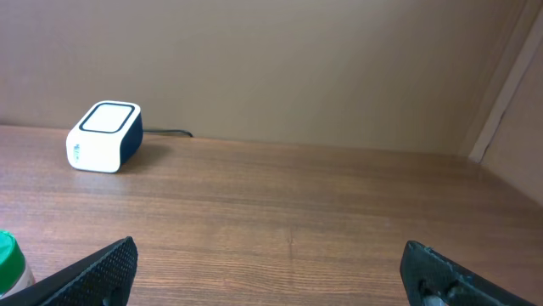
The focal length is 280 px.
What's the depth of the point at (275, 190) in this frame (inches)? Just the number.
18.3

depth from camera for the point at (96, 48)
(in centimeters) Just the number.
53.6

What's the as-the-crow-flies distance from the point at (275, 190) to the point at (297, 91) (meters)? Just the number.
0.239

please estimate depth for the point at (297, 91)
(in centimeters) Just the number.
59.3

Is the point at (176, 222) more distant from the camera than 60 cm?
No

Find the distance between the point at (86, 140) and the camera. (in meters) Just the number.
0.442

